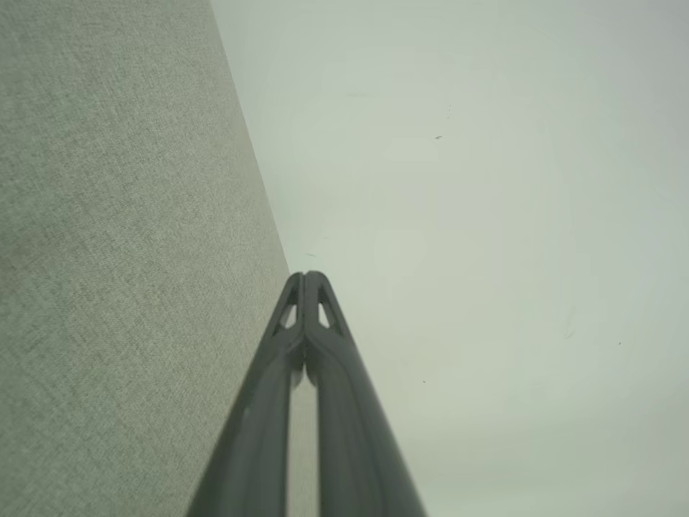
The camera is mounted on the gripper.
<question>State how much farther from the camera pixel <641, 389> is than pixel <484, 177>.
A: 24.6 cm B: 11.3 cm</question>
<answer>B</answer>
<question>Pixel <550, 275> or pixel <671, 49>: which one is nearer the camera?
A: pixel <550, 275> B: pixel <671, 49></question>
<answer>B</answer>
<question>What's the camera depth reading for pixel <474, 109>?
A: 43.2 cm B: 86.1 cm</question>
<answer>A</answer>
